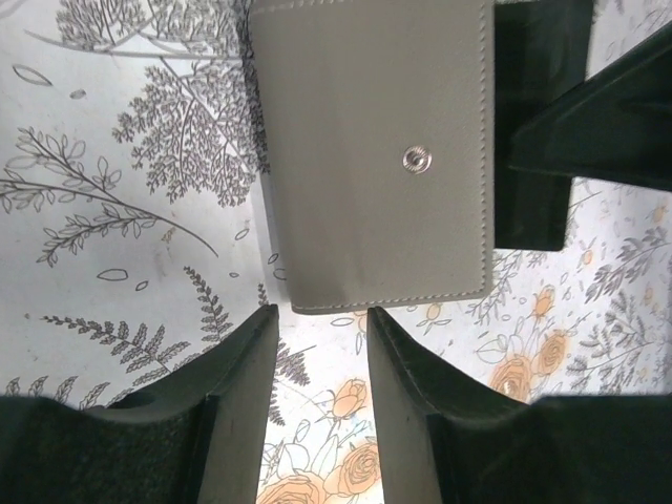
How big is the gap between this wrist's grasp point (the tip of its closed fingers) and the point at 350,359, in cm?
5.6

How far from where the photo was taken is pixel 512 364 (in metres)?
0.261

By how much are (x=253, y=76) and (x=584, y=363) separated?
28.2 cm

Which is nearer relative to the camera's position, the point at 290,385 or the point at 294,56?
the point at 294,56

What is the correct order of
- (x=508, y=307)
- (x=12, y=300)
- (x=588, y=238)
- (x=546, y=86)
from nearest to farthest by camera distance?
(x=12, y=300) < (x=546, y=86) < (x=508, y=307) < (x=588, y=238)

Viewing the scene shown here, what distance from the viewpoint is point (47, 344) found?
13.3 cm

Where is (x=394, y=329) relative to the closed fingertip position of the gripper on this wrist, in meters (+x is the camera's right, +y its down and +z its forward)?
(0.020, 0.000, -0.029)

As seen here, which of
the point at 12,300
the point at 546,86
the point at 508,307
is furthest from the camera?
the point at 508,307

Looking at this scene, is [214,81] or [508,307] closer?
[214,81]

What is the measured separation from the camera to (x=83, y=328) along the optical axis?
5.44 inches

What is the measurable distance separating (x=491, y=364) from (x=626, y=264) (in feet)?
0.465

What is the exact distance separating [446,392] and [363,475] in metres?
0.159

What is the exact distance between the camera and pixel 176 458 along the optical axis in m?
0.052

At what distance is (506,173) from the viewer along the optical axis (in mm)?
161

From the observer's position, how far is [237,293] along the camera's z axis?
6.43 inches

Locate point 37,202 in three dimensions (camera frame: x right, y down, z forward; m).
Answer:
(-0.085, -0.014, 0.126)

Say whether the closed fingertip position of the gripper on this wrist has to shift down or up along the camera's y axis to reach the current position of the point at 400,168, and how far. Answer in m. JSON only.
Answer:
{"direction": "up", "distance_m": 0.047}

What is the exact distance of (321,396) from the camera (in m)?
0.192

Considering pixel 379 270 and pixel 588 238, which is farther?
pixel 588 238

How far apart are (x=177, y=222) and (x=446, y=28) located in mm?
102

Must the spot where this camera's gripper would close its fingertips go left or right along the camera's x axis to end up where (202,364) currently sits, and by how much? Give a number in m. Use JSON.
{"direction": "left", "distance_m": 0.024}

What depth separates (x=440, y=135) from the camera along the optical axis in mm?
142

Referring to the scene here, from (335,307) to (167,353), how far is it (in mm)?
60

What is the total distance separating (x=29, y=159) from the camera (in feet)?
0.405

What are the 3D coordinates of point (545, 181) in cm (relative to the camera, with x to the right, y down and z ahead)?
(7.3, -2.5, 15.9)

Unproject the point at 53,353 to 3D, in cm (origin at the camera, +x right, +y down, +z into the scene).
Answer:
(-8.6, 3.1, 13.5)
